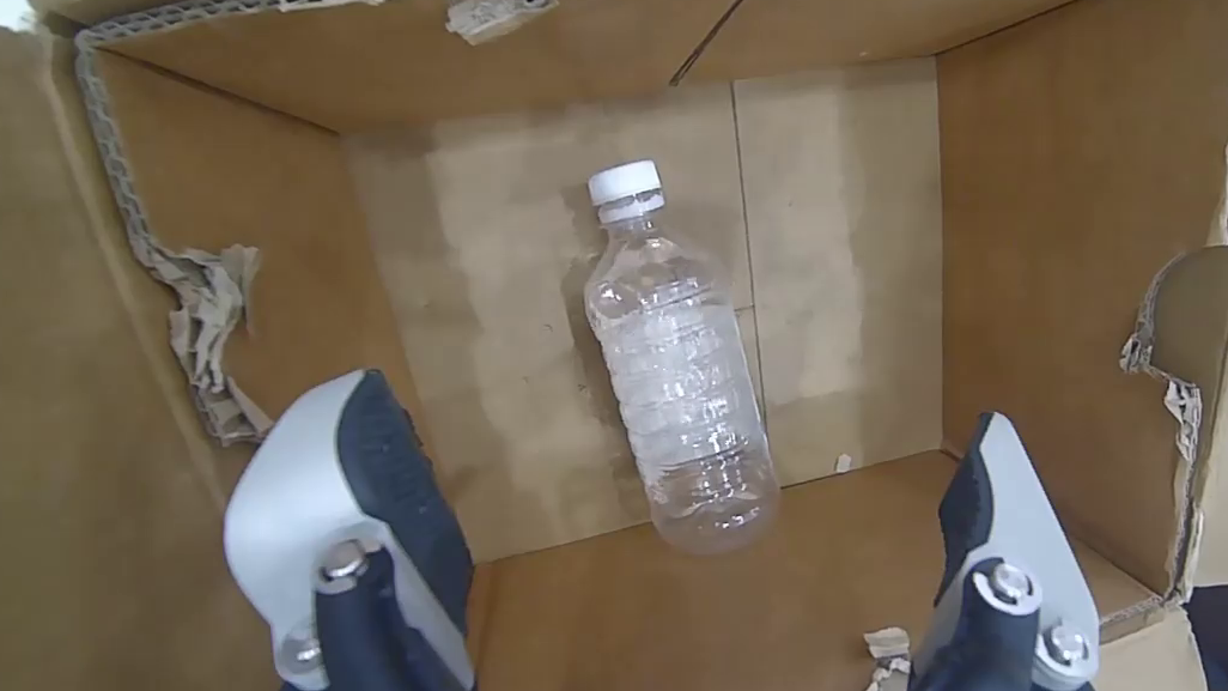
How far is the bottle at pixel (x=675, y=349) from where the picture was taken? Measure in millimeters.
256 mm

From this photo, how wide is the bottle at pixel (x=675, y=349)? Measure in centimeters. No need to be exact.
6 cm

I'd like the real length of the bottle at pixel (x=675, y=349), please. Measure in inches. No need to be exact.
7 in

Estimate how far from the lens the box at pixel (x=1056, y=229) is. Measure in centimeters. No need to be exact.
24 cm

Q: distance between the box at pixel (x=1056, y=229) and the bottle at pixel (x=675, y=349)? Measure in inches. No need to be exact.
7 in

